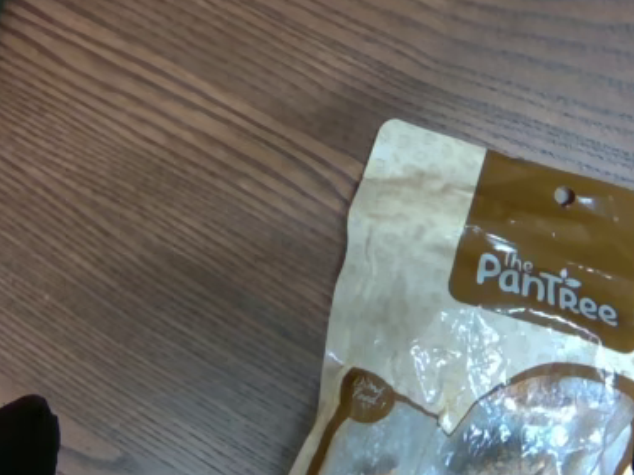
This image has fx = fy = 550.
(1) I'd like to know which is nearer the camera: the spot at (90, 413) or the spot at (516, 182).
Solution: the spot at (516, 182)
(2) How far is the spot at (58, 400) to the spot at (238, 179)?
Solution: 12.8 centimeters
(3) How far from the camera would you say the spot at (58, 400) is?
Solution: 24.7 centimeters
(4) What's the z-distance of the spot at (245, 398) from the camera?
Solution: 23.5 centimeters
